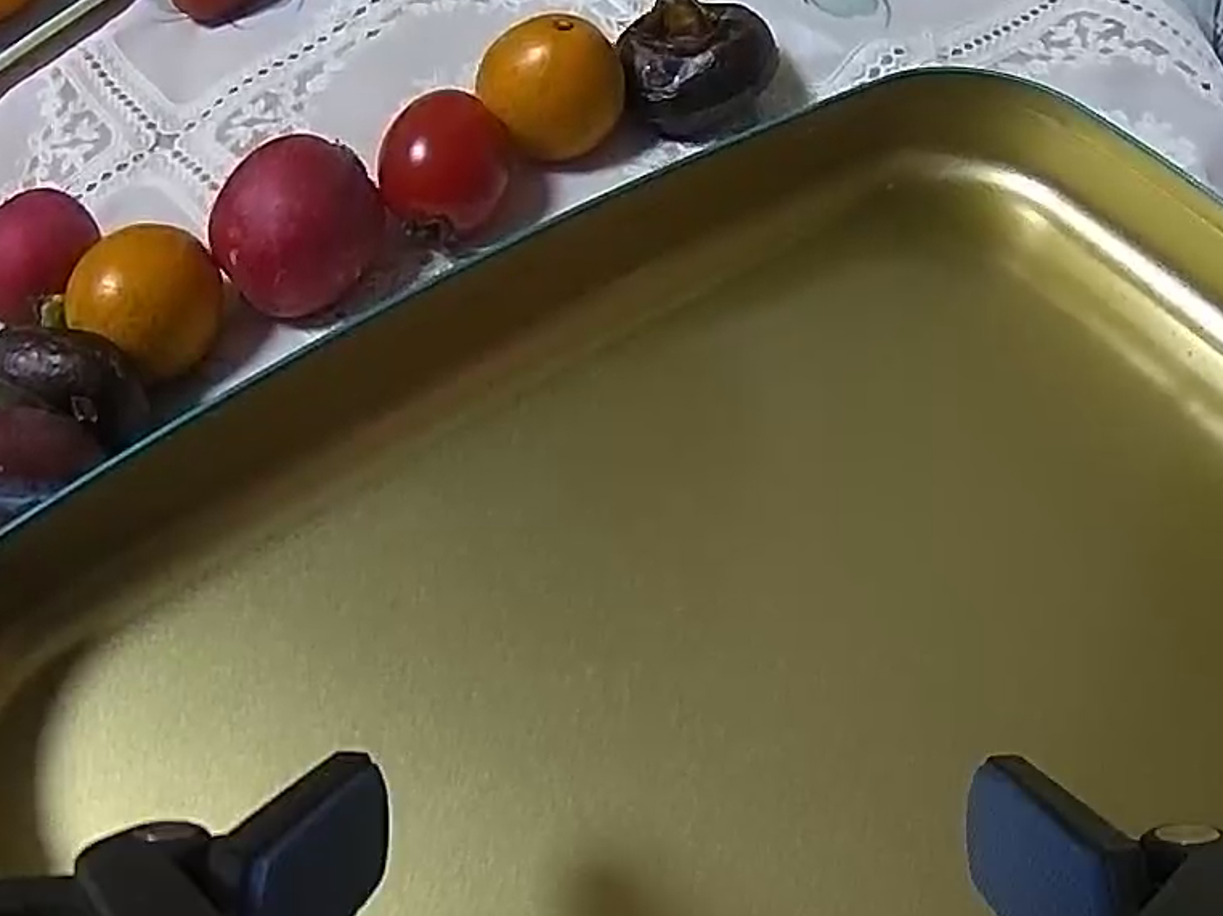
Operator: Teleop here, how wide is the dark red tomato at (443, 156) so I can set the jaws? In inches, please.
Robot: 1.2 inches
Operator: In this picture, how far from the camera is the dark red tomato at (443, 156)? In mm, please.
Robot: 269 millimetres
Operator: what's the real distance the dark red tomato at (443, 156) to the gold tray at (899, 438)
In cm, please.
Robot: 12.4 centimetres
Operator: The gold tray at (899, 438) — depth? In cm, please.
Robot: 26.6 centimetres
